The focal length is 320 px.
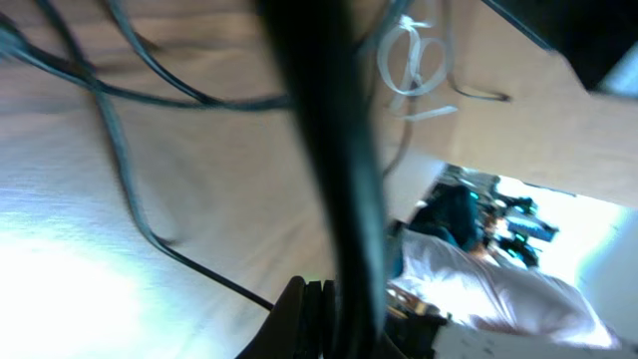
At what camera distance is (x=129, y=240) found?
0.609 feet

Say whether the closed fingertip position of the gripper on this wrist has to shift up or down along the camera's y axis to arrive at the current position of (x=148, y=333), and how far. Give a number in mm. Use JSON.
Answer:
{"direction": "down", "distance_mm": 70}

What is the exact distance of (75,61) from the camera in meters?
0.140

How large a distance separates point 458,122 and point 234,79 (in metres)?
0.732

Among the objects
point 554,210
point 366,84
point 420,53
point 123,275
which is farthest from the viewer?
point 554,210

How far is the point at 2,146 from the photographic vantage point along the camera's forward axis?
12.9cm

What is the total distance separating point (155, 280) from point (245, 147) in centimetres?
10.8

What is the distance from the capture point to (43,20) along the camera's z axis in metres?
0.128

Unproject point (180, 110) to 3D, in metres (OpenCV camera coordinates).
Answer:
(-0.082, -0.041, 0.189)

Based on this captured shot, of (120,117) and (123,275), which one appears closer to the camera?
(120,117)

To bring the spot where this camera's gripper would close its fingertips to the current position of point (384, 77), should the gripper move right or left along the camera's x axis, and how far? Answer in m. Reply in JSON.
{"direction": "right", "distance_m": 0.080}

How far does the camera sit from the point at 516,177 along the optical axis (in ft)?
2.641

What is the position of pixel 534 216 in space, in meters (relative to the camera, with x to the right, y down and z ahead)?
(1.394, 0.242, 2.101)

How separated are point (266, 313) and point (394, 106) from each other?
1.037 ft

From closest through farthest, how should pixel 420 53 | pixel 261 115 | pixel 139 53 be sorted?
1. pixel 139 53
2. pixel 261 115
3. pixel 420 53

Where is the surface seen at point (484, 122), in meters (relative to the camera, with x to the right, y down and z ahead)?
(0.396, -0.140, 0.782)

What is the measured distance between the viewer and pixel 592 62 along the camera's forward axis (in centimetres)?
10.5

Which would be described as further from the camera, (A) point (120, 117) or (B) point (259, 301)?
(B) point (259, 301)

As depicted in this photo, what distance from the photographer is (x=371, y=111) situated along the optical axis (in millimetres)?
401

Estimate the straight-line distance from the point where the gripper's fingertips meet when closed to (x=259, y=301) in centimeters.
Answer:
24.6

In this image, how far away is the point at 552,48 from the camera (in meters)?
0.114

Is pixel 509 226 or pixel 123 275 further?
pixel 509 226

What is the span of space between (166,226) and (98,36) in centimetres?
11.2

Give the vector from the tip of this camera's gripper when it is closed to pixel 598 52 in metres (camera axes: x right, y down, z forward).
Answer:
(0.090, -0.075, 0.008)

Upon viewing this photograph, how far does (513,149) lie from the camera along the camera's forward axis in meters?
0.775

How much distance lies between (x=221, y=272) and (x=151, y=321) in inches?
2.35

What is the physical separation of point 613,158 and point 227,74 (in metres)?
0.811
